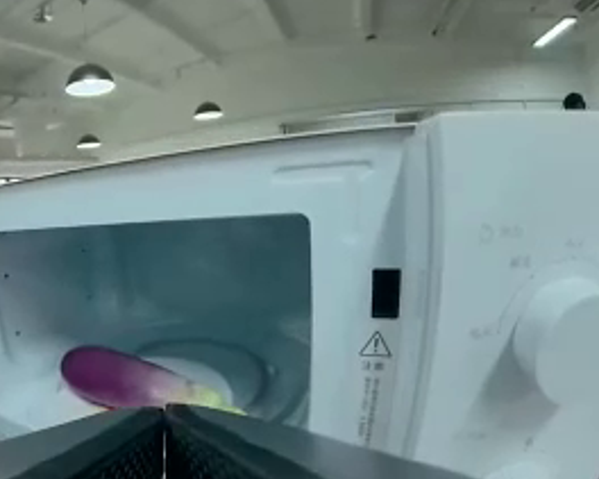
Of pixel (28, 405) and pixel (66, 248), the one with the larger depth is pixel (66, 248).
When the eggplant located at (121, 380) and pixel (287, 69) are compared by distance to the camera, the closer is the eggplant located at (121, 380).
Along the optical axis, pixel (173, 85) is offset behind pixel (225, 293) by 480.9 centimetres.
The Euclidean distance from the eggplant located at (121, 380) to pixel (287, 69) measures 577.6 centimetres.
Pixel (466, 230) is at a depth of 11.6 centimetres.
The distance separating pixel (466, 230) and pixel (225, 293) is roughly 36.5 centimetres.
From where the picture was taken, pixel (434, 473) is about 7.3 centimetres away.
From pixel (434, 473) to pixel (173, 85) it is 618.5 centimetres.
